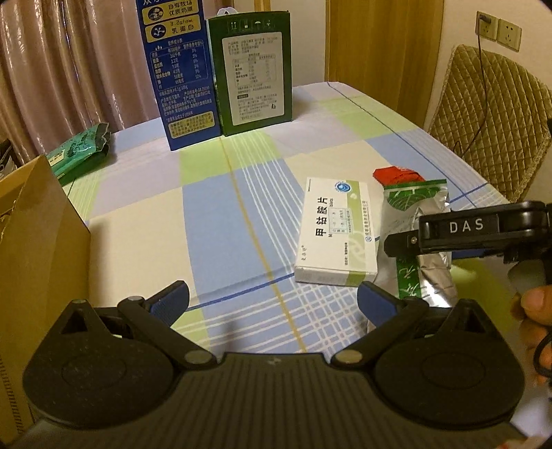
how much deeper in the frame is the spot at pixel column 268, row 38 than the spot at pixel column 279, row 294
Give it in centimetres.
roughly 9.2 centimetres

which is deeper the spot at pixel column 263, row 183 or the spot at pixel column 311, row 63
the spot at pixel column 311, row 63

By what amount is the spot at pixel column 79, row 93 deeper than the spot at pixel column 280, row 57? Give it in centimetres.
roughly 52.5 centimetres

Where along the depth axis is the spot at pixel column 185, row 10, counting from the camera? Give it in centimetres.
roughly 24.3 centimetres

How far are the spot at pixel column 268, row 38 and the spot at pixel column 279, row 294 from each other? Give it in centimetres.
roughly 34.8 centimetres

